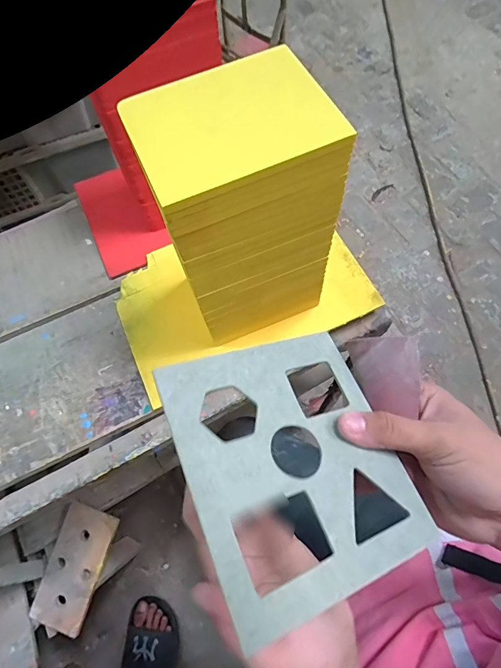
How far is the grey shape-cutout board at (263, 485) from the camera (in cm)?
21.5
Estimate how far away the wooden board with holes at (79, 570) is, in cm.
66.7
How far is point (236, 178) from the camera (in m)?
0.329
